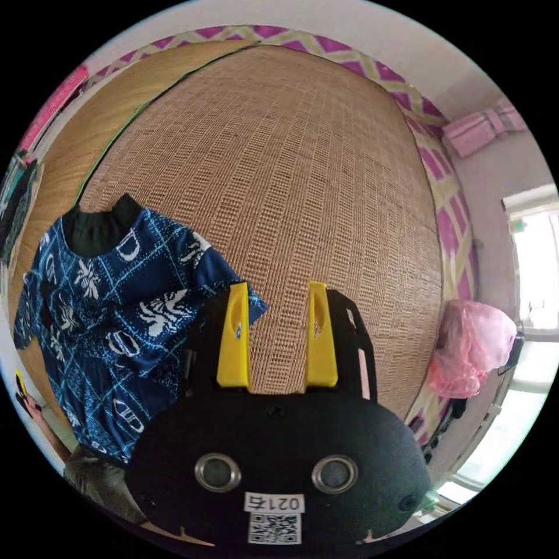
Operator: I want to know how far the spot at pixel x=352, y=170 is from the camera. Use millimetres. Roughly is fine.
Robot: 326 mm
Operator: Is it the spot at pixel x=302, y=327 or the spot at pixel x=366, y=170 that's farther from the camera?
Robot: the spot at pixel x=366, y=170
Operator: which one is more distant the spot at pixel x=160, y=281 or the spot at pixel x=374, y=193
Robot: the spot at pixel x=374, y=193
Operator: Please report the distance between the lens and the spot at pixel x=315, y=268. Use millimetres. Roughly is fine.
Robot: 278 mm
